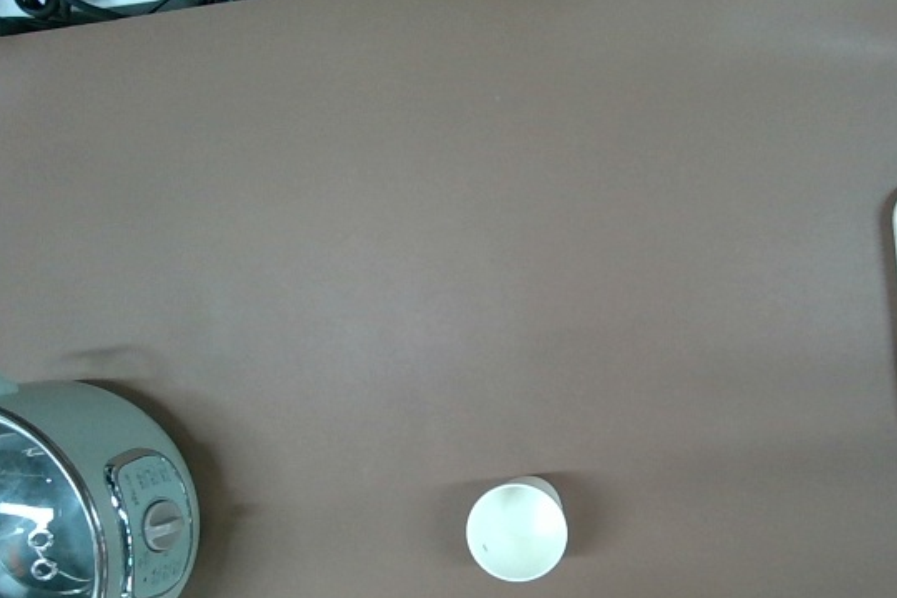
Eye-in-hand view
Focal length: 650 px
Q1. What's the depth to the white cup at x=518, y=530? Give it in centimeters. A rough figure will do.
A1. It's 52 cm away.

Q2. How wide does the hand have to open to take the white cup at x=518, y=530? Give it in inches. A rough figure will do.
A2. I'd say 3 in.

